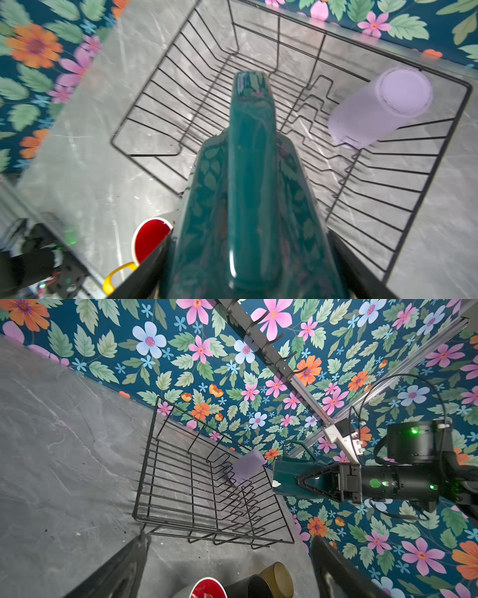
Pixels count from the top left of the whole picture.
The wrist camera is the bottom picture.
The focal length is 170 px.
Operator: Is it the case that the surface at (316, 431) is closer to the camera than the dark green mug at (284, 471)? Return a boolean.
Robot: False
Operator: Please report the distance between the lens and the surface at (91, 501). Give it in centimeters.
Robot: Approximately 31.4 centimeters.
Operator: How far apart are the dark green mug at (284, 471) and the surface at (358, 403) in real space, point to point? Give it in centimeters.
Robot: Approximately 72.2 centimeters.
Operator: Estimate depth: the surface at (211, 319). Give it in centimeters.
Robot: Approximately 48.5 centimeters.
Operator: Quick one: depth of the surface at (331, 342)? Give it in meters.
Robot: Approximately 0.597 meters.
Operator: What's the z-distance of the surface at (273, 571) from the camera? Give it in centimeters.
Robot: Approximately 41.0 centimeters.
